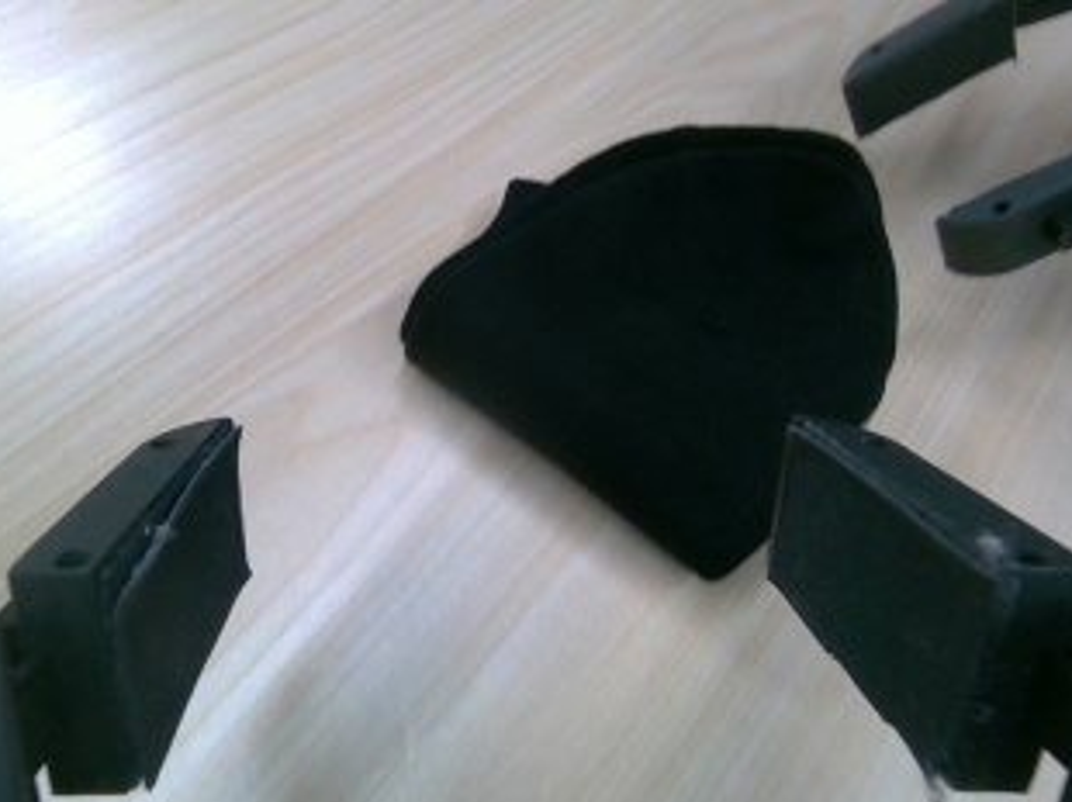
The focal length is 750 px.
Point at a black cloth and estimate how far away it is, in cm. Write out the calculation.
Position in the image: (662, 312)
Edge pixels: (561, 463), (806, 132)
Size in pixels = sqrt((806 - 561)**2 + (463 - 132)**2) = 412 px
Physical size ~ 9.1 cm
Distance = focal length * physical size / size in pixels = 750 * 9.1 / 412 = 16.6 cm
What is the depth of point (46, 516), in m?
0.152
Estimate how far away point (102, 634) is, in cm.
6.6
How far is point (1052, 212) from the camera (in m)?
0.157
